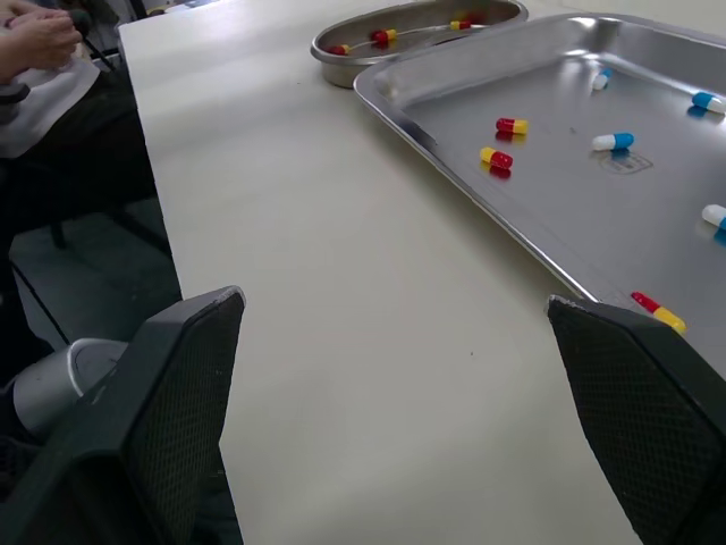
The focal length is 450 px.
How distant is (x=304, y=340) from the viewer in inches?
6.59

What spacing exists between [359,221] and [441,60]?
6.12 inches

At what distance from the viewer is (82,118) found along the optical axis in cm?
85.1

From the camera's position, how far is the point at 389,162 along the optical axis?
0.831 feet

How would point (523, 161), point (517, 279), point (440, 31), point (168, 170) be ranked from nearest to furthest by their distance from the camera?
point (517, 279), point (523, 161), point (168, 170), point (440, 31)

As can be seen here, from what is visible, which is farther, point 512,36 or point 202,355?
point 512,36

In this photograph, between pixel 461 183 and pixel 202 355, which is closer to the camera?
pixel 202 355

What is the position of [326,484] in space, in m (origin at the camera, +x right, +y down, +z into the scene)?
(-0.011, 0.060, 0.127)

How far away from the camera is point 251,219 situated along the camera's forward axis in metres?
0.229

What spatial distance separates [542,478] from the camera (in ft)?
0.375

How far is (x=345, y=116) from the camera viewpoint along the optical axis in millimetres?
305

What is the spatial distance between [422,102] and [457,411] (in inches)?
8.92

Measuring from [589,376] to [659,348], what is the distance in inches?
0.72

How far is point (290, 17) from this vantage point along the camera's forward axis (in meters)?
0.513

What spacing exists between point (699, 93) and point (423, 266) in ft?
0.683

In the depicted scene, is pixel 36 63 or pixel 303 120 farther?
pixel 36 63

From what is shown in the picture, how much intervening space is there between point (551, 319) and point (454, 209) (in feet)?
0.393

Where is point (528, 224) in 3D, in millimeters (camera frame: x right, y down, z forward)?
(61, -19, 164)

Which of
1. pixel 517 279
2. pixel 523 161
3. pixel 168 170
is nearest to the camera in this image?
pixel 517 279

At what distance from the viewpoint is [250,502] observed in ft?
0.412

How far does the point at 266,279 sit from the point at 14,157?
907mm

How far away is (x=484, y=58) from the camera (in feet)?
1.015

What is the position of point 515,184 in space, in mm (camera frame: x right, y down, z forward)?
(76, -45, 222)
